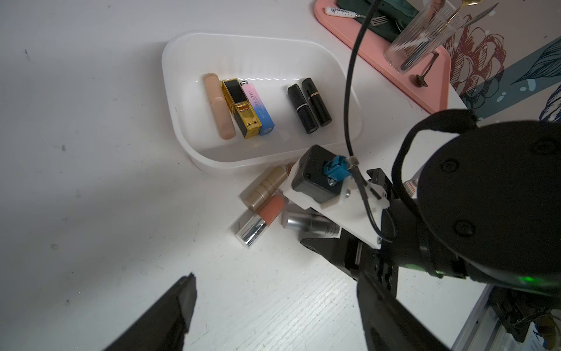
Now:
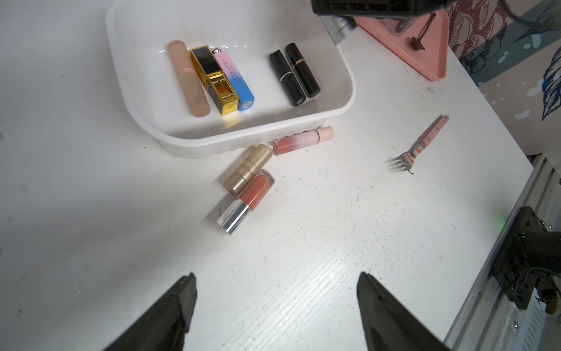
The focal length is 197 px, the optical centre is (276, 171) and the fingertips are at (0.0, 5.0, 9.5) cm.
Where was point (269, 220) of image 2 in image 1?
[282, 236]
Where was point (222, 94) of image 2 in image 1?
[247, 120]
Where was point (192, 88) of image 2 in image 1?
[222, 114]
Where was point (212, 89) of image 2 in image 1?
[239, 116]
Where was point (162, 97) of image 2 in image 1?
[195, 120]
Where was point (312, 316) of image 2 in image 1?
[317, 329]
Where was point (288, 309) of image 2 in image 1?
[296, 321]
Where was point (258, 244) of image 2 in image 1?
[272, 257]
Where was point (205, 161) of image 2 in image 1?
[229, 179]
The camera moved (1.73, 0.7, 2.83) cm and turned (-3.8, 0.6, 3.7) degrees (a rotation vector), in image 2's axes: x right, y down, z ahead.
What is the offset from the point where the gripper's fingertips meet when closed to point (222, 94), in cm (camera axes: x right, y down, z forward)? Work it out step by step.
Same point in image 1: (247, 120)
Lens distortion: small
Without the rotation = (247, 120) rotated by (3.8, -0.6, -3.7) degrees = (241, 108)
Disparity in x = 241 - 222 = 19 px
Pixels from centre = 241 - 276 = -35 px
Depth = (focal length · move right - pixels from centre · move ahead) / disparity = (197 · 1.73 - (-35) · 2.83) / 19 = (340.81 - (-99.05)) / 19 = 439.86 / 19 = 23.2 cm
Right of the camera ≈ -6.4 cm
Down from the camera ≈ -8.5 cm
From the fingertips = (right, down, depth) - fingertips = (-6.4, -8.5, 23.2) - (0.0, 5.0, 9.5) = (-6.4, -13.5, 13.7) cm
Is that point where the fingertips would close? no
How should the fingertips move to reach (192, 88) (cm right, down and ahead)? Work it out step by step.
Same point in image 1: (222, 114)
Lens distortion: small
Without the rotation = (222, 114) rotated by (3.8, -0.6, -3.7) degrees = (215, 103)
Disparity in x = 215 - 192 = 23 px
Pixels from centre = 215 - 276 = -61 px
Depth = (focal length · move right - pixels from centre · move ahead) / disparity = (197 · 1.73 - (-61) · 2.83) / 23 = (340.81 - (-172.63)) / 23 = 513.44 / 23 = 22.3 cm
Right of the camera ≈ -9.5 cm
Down from the camera ≈ -8.8 cm
From the fingertips = (right, down, depth) - fingertips = (-9.5, -8.8, 22.3) - (0.0, 5.0, 9.5) = (-9.5, -13.8, 12.8) cm
Is that point where the fingertips would close? no
